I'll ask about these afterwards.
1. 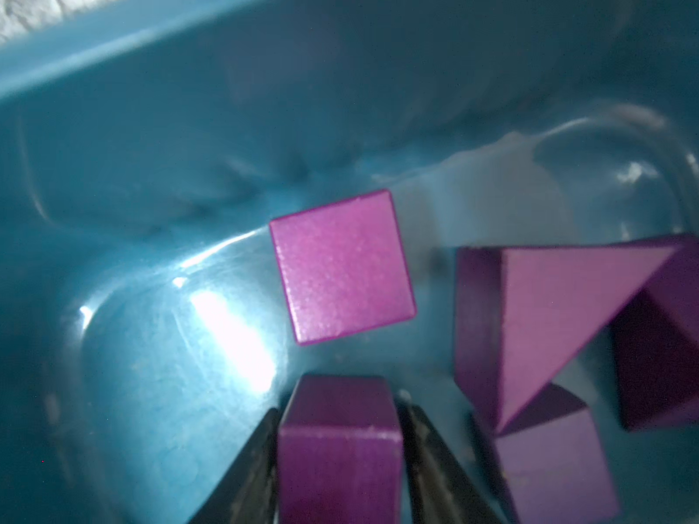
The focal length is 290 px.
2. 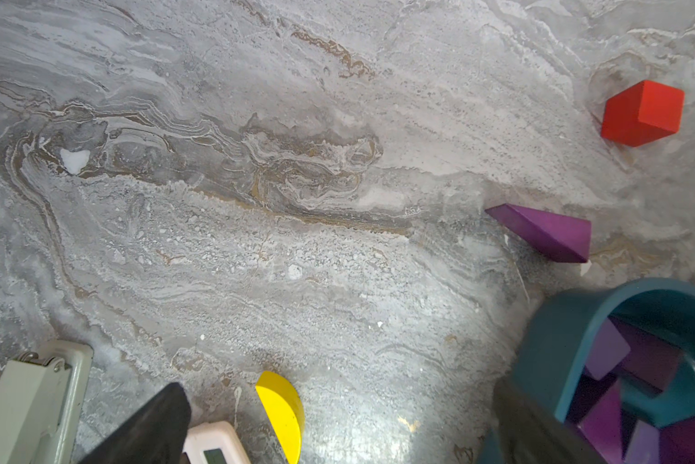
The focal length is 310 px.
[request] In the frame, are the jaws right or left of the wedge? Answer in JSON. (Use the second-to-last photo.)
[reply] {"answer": "left"}
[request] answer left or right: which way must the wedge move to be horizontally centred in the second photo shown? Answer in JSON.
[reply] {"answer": "left"}
